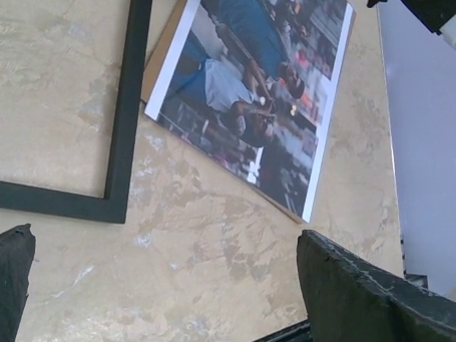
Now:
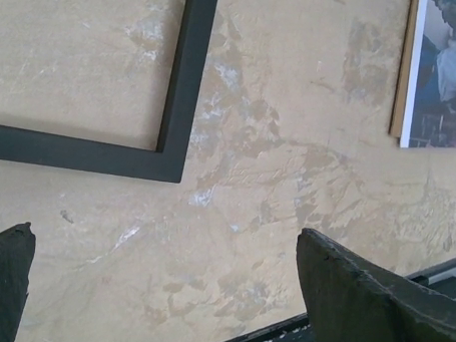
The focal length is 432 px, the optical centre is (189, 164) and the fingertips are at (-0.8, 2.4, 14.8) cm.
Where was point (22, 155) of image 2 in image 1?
out of view
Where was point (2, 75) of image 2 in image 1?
out of view
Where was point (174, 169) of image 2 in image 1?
[120, 213]
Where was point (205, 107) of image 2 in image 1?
[140, 167]
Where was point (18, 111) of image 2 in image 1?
out of view
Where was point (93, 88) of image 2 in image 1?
[52, 153]
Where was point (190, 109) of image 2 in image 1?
[128, 165]
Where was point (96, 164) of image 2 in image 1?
[57, 208]
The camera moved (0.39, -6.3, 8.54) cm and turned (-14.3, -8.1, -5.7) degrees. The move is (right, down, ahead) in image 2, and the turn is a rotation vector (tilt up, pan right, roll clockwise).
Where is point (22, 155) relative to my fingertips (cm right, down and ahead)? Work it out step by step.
Match in image 1: out of view, so can't triangulate
Estimated depth ≈ 26.1 cm
Right of the camera = (x − centre x) × depth ÷ focal length = (22 − 189) × 26.1 ÷ 432 = -10.1 cm
Down from the camera = (y − centre y) × depth ÷ focal length = (155 − 164) × 26.1 ÷ 432 = -0.5 cm
From the fingertips = (right, down, depth) − fingertips = (-10.1, -0.5, 26.1) − (-0.8, 2.4, 14.8) = (-9.3, -2.9, 11.3) cm
Between the fingers? no
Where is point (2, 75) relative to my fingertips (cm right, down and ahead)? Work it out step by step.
Match in image 1: out of view, so can't triangulate
Estimated depth ≈ 26.3 cm
Right of the camera = (x − centre x) × depth ÷ focal length = (2 − 189) × 26.3 ÷ 432 = -11.4 cm
Down from the camera = (y − centre y) × depth ÷ focal length = (75 − 164) × 26.3 ÷ 432 = -5.4 cm
From the fingertips = (right, down, depth) − fingertips = (-11.4, -5.4, 26.3) − (-0.8, 2.4, 14.8) = (-10.6, -7.8, 11.5) cm
Between the fingers? no
